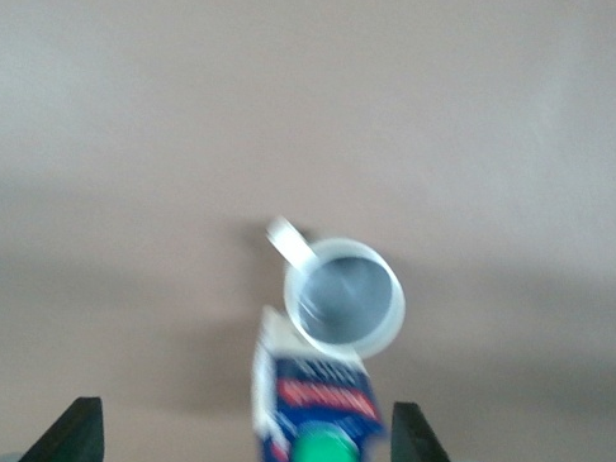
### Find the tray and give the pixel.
No tray in view, so I can't say.

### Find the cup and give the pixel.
<345, 299>

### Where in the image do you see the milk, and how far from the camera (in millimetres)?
<316, 453>, 288 mm

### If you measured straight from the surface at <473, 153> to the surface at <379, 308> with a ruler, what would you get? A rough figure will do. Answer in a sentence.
The estimated distance from the surface at <379, 308> to the surface at <473, 153> is 165 mm.

